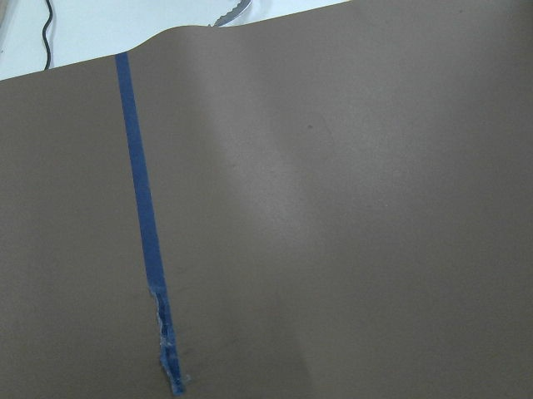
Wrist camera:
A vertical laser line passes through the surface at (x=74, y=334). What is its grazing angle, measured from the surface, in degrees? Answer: 90°.
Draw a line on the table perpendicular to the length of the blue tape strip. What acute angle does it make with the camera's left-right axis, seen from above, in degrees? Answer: 12°.
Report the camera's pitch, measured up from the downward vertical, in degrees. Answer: 27°.
